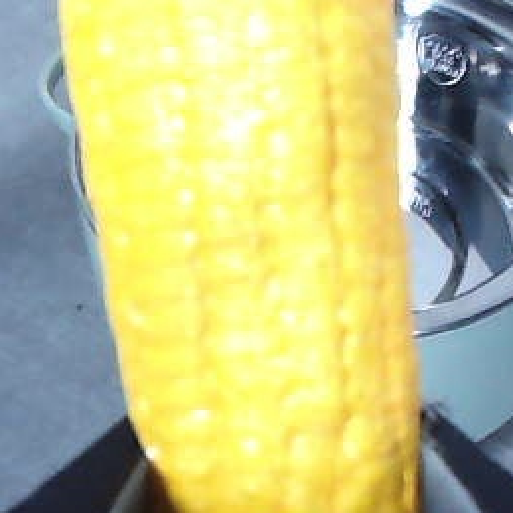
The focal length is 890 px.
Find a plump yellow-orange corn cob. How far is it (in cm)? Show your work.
Pixel: (243, 216)
Edge pixels: (100, 272), (408, 253)
Apparent size = √((408 - 100)² + (272 - 253)²) = 309 px
Physical size ≈ 3.6 cm
Distance from the camera = focal length × physical size / apparent size = 890 × 3.6 / 309 = 10.4 cm
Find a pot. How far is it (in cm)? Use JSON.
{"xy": [498, 164], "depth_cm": 44.3}
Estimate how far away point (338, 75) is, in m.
0.097
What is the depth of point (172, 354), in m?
0.100
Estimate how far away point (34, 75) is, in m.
0.617
